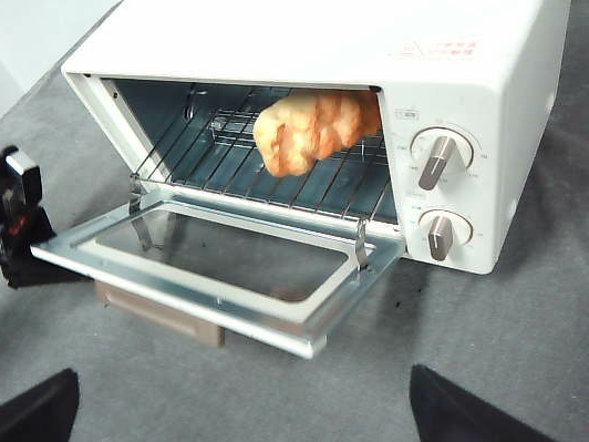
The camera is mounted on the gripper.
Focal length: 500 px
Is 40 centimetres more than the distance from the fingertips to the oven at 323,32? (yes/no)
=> yes
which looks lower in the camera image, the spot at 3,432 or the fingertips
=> the spot at 3,432
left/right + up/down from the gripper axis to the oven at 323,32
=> right 5.2 centimetres; up 9.4 centimetres
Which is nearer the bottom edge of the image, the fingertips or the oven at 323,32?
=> the fingertips
